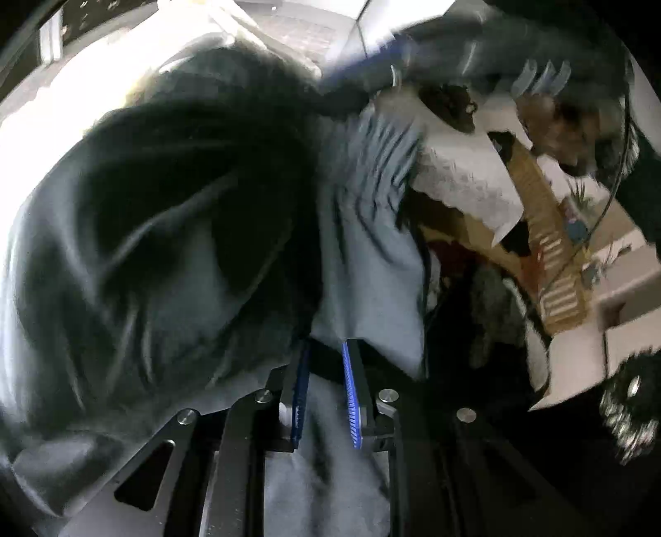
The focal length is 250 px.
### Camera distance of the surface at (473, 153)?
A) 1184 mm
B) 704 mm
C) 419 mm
B

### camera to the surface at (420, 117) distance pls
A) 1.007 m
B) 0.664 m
B

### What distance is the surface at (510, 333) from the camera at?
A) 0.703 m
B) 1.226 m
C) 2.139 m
A

